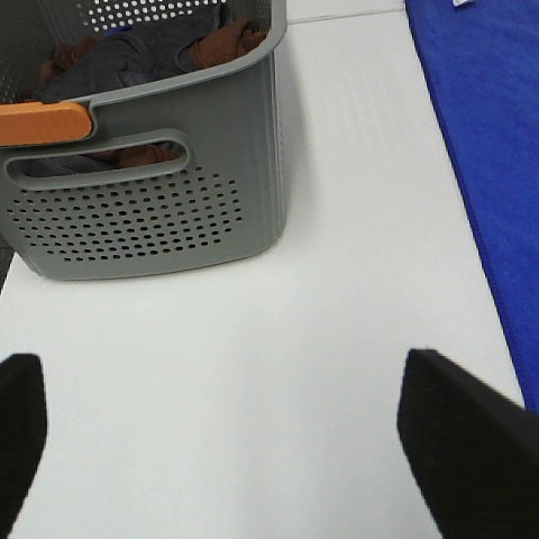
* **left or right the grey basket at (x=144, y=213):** left
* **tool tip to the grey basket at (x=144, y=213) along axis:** 0.282 m
